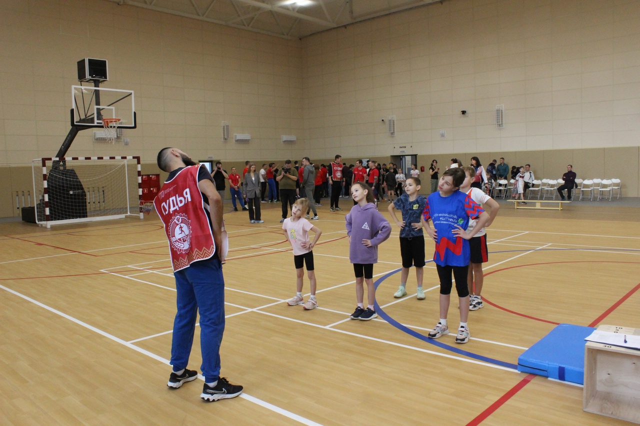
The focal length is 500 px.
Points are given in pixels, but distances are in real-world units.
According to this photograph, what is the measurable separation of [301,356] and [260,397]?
2.79ft

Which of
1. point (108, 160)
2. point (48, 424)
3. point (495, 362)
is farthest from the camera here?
point (108, 160)

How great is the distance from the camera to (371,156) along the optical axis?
85.3ft

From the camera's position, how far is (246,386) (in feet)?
12.7

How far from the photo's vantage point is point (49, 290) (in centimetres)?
733

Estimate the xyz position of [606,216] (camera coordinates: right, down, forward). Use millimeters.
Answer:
(8134, 99, 14180)

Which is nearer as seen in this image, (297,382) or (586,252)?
(297,382)

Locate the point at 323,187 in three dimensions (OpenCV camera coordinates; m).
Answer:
(0.17, -1.36, 26.67)

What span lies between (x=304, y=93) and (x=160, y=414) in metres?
26.5

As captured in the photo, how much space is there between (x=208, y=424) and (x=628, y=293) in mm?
5364

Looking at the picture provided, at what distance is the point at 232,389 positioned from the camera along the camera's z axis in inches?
145

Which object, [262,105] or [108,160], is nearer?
[108,160]

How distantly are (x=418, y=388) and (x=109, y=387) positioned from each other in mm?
2406

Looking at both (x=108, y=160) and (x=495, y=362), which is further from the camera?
(x=108, y=160)

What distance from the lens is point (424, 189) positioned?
24.8 metres

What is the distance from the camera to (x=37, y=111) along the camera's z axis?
62.0 ft

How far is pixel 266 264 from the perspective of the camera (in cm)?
881

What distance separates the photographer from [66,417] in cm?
344

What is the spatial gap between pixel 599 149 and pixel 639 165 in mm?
1494

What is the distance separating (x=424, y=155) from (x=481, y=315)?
63.2 feet

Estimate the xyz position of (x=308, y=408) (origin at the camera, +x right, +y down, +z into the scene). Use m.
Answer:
(-0.08, 1.36, 3.48)

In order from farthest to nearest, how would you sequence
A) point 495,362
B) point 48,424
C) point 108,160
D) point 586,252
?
point 108,160 → point 586,252 → point 495,362 → point 48,424

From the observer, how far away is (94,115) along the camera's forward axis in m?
16.1
